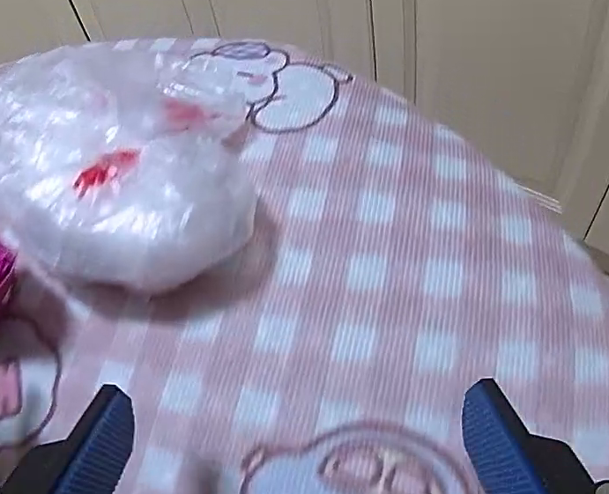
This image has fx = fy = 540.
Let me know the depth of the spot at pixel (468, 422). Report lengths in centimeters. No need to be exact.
11cm
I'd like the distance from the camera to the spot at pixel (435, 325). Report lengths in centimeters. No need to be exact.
16cm
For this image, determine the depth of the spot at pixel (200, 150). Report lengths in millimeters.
178mm
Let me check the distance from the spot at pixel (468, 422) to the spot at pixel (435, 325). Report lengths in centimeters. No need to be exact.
5cm
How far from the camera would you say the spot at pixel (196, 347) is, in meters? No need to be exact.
0.16m
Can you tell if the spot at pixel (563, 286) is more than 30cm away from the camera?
No
